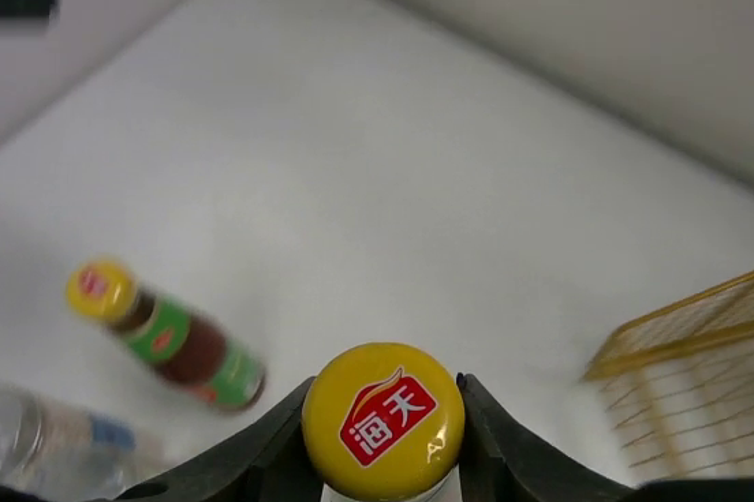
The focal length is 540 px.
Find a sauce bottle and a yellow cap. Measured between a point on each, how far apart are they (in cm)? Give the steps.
Sauce bottle: pixel (186, 349), depth ≈ 32.9 cm
Yellow cap: pixel (384, 409), depth ≈ 10.7 cm
Difference across the image ≈ 13.3 cm
Depth difference = 32.9 - 10.7 = 22.2 cm
Distance = sqrt(difference across the image^2 + depth difference^2) = sqrt(13.3^2 + 22.2^2) = 25.9 cm
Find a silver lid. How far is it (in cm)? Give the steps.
Position in the image: (7, 423)
Opposite edges: (6, 386), (6, 475)
Size in the image = 475 - 386 = 89 px
Real size ≈ 4.9 cm
Distance = focal length * real size / size in the image = 540 * 4.9 / 89 = 29.7 cm
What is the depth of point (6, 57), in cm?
54.9
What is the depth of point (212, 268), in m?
0.483
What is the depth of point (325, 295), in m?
0.463
